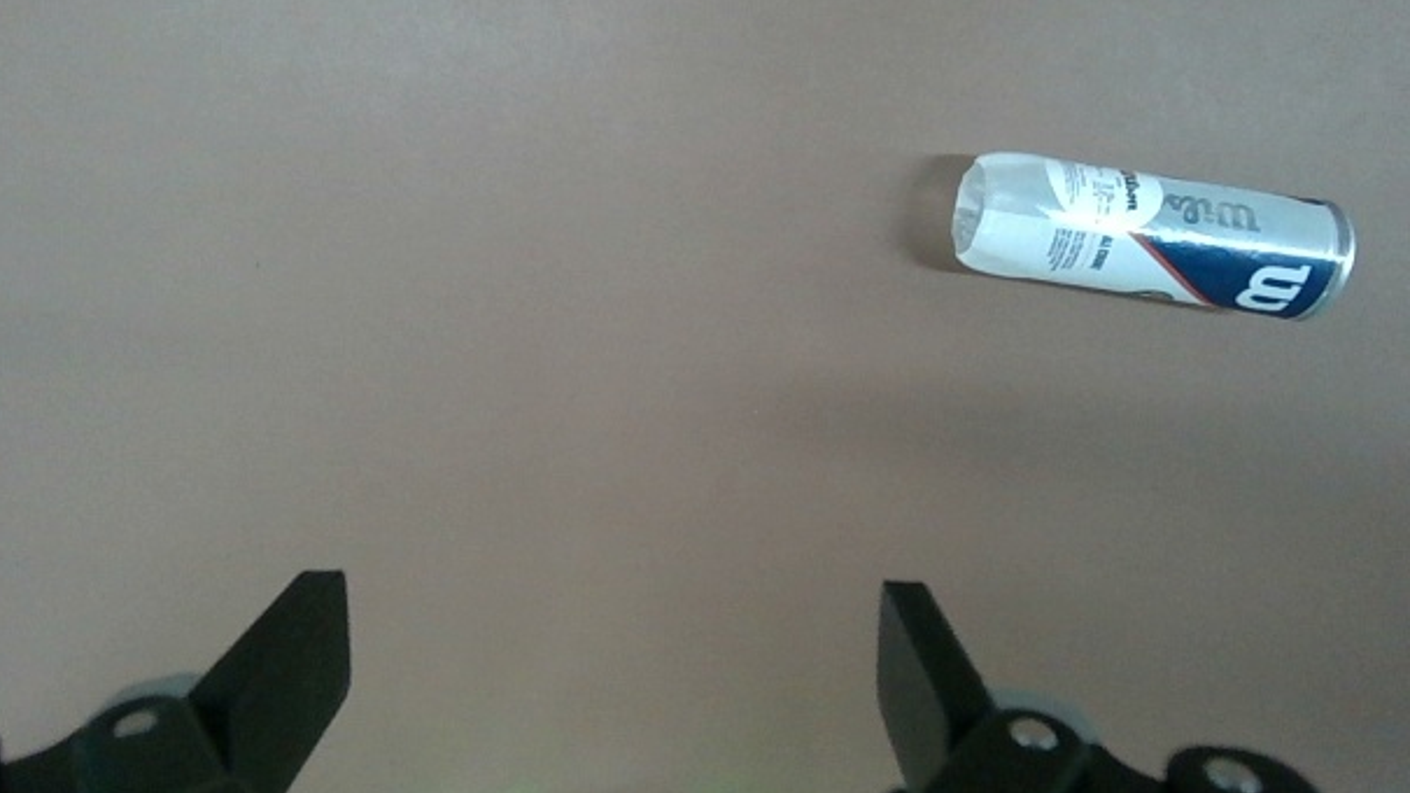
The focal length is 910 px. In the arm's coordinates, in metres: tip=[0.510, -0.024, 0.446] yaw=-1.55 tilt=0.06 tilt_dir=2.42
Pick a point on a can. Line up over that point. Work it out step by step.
Can: pixel (1070, 222)
Spot straight below the gripper: (684, 293)
Error right in the picture: about 0.227 m
Error up in the picture: about 0.048 m
Picture right, in the arm's axes = (cos(yaw), sin(yaw)) = (cos(-1.55), sin(-1.55)) = (0.021, -1.000)
Picture up, in the arm's axes = (-sin(yaw), cos(yaw)) = (1.000, 0.021)
Move = error right * picture right + error up * picture up = 0.227 * (0.021, -1.000) + 0.048 * (1.000, 0.021) = (0.053, -0.226) m
Target = tip + move = (0.510, -0.024) + (0.053, -0.226) = (0.563, -0.250) m
Length of the move = sqrt(0.053^2 + (-0.226)^2) = 0.232 m
Lined up before moving (within 0.02 m)? 0.232 >= 0.02, so no
